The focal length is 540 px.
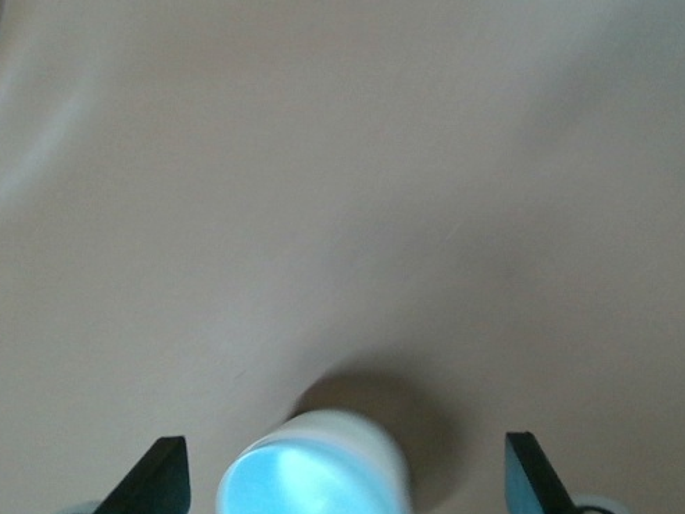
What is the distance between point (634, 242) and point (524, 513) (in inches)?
8.48

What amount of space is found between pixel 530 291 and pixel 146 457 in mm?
240

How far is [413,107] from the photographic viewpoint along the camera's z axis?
12.11 inches

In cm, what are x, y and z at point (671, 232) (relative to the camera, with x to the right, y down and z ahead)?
(18.2, -1.3, 28.3)

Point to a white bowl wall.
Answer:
[357, 442]

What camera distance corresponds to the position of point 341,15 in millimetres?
306

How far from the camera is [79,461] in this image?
17.59 inches

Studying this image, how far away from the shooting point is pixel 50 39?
365 millimetres

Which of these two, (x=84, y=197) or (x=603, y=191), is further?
(x=84, y=197)

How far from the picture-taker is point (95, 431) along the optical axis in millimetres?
436

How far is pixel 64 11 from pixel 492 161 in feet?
0.96

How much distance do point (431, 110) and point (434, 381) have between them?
170mm

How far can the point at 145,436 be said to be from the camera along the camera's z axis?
42.4 centimetres

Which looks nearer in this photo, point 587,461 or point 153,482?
point 153,482

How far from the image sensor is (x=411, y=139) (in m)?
0.31

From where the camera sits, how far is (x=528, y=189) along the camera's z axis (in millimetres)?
300

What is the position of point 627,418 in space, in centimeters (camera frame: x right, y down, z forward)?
(17.3, 9.8, 31.4)

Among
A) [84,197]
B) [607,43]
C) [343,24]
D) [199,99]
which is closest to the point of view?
[607,43]
